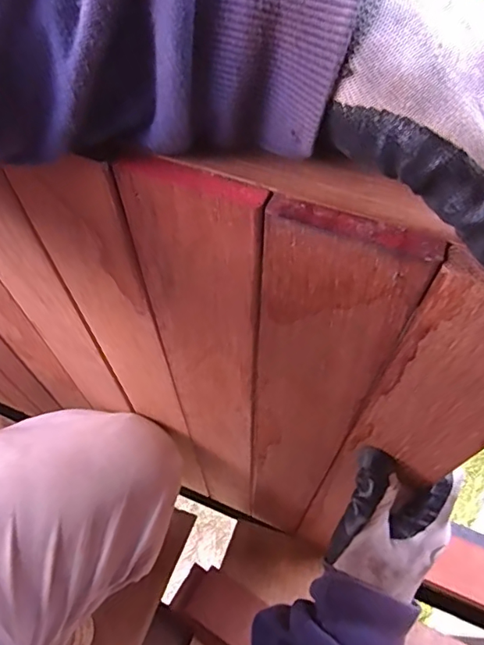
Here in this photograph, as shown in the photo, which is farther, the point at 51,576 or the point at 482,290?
the point at 51,576

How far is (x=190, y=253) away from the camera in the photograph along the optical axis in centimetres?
22.6

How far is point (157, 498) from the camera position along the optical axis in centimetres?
45.3

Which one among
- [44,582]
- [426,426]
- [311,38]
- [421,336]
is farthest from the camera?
[44,582]

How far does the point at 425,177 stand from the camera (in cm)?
15.2

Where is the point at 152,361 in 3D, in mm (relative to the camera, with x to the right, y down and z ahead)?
(-66, 29, 362)

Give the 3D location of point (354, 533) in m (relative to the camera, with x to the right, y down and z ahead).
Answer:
(0.076, 0.143, 0.330)

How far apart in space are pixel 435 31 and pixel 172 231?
0.123 metres

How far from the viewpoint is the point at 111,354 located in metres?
0.387

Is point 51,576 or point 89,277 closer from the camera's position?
point 89,277

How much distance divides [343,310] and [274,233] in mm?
49

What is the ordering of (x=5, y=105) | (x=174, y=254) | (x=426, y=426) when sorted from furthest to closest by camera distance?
1. (x=426, y=426)
2. (x=174, y=254)
3. (x=5, y=105)

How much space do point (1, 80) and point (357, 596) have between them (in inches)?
13.75

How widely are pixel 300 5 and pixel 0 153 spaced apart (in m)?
0.123

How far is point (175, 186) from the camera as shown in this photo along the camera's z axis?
0.193 meters

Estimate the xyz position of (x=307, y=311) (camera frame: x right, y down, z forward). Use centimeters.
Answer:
(3.0, -0.5, 22.5)

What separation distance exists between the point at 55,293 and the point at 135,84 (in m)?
0.196

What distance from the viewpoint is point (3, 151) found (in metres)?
0.189

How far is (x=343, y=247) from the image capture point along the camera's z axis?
18.1 centimetres

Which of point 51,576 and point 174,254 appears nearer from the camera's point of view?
point 174,254

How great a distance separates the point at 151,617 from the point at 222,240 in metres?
0.635

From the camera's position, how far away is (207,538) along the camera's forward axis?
39.61 inches

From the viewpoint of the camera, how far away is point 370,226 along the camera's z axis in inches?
7.02
